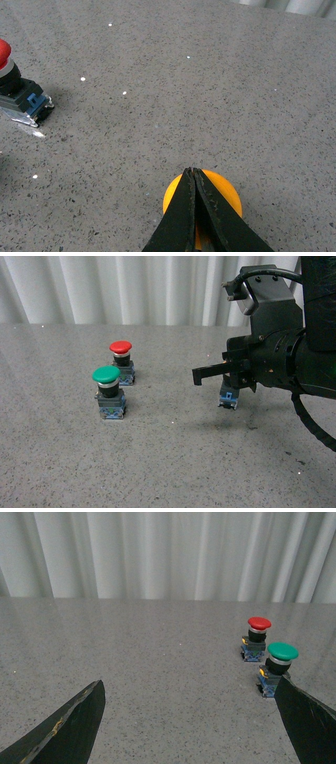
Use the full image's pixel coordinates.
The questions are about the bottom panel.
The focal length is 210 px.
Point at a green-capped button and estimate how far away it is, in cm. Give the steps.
Position in the image: (283, 651)
Edge pixels: (268, 651), (297, 651)
Size in pixels = 297 - 268 = 29 px
Physical size: about 3.7 cm
Distance from the camera = focal length * physical size / size in pixels = 210 * 3.7 / 29 = 26.8 cm
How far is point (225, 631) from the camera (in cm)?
48.5
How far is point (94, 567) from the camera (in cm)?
63.9
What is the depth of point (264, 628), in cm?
34.6
